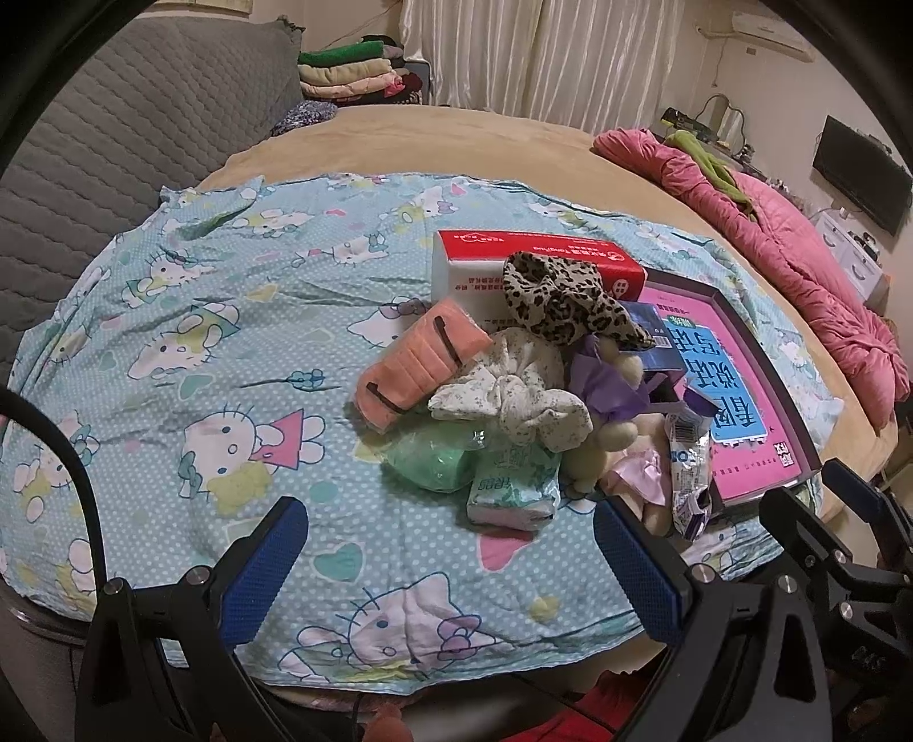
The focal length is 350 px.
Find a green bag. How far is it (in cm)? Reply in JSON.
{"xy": [434, 462], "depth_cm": 19.4}
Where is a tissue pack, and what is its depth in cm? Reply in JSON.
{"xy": [510, 485], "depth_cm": 18.9}
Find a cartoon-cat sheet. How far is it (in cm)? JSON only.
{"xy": [189, 320], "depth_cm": 26.7}
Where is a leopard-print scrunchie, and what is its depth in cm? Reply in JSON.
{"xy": [562, 302], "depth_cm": 19.7}
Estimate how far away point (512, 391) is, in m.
0.184
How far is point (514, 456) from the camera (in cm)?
19.5
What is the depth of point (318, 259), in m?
0.339
